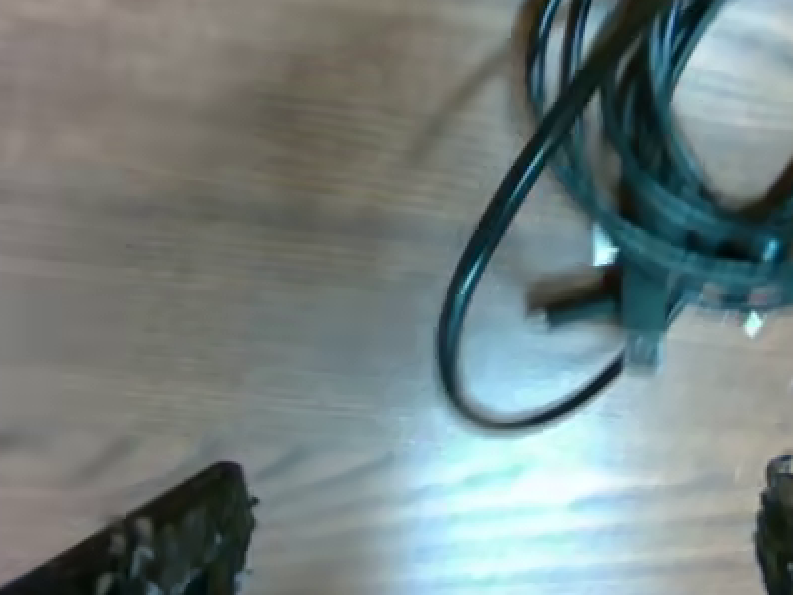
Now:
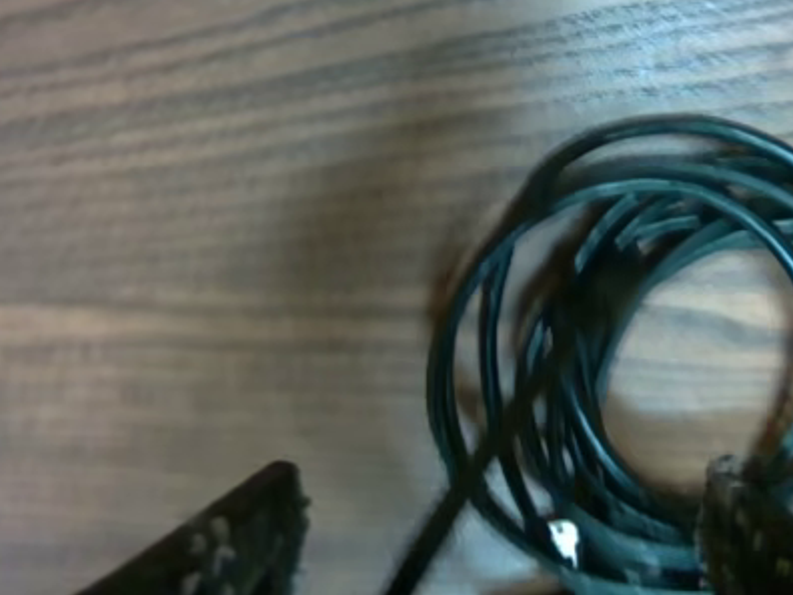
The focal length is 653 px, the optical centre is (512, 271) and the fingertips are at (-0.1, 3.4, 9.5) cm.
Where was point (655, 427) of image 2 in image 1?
[709, 139]
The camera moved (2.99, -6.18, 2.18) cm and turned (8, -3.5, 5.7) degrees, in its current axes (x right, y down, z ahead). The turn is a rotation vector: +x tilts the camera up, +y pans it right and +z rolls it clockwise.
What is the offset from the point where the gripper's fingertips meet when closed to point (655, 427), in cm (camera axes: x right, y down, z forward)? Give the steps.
In image 1: (709, 139)
Lens distortion: small
Corrected for the turn = (709, 139) rotated by (-8, 3.5, -5.7) degrees = (739, 209)
Disparity in y = 209 - 427 = -218 px
Pixels from centre = 209 - 271 = -62 px
Depth = (focal length * move down - pixels from centre * move ahead) / disparity = (653 * (-6.18) - (-62) * 2.18) / (-218) = (-4035.54 - (-135.16)) / (-218) = -3900.38 / (-218) = 17.9 cm
Right of the camera = (x - centre x) * depth / focal length = (655 - 512) * 17.9 / 653 = 3.9 cm
Down from the camera = (y - centre y) * depth / focal length = (427 - 271) * 17.9 / 653 = 4.3 cm
From the fingertips = (right, down, depth) - fingertips = (3.9, 4.3, 17.9) - (-0.1, 3.4, 9.5) = (4.0, 0.9, 8.4) cm
Between the fingers? no
